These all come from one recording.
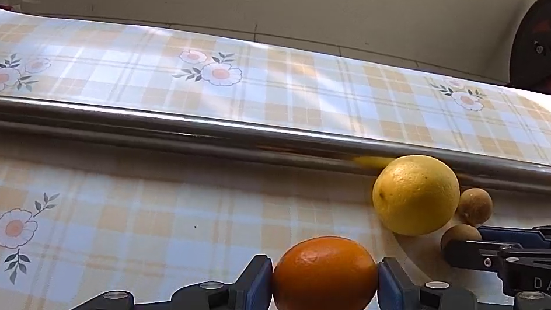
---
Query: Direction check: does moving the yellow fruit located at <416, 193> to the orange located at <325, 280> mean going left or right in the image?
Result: left
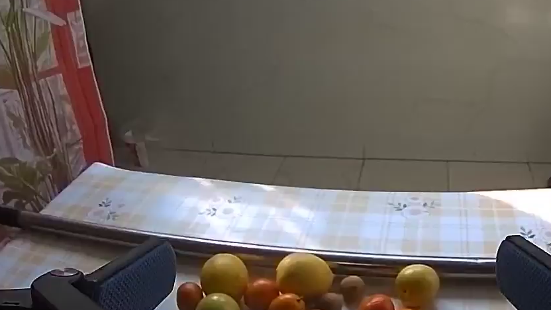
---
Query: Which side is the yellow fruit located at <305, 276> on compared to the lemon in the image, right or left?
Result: left
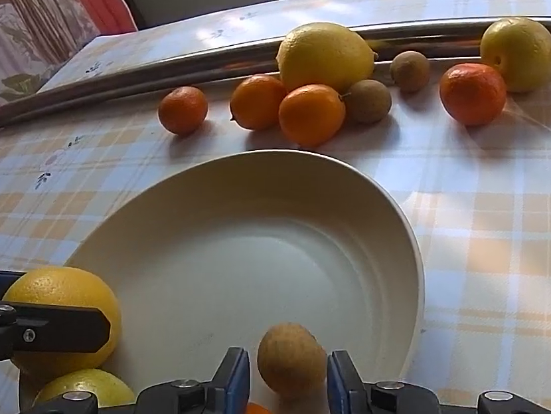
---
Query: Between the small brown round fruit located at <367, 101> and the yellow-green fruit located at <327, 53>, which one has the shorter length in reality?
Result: the small brown round fruit
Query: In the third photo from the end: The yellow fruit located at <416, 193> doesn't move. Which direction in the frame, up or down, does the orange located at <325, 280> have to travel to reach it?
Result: up
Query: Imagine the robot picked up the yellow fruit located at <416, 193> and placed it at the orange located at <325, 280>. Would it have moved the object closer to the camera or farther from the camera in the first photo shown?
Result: closer
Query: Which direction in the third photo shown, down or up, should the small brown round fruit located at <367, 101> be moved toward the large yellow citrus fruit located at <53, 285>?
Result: down
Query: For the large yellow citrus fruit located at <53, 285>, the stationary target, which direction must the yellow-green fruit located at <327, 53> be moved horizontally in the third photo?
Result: left
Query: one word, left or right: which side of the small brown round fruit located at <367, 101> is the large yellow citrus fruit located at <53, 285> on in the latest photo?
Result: left
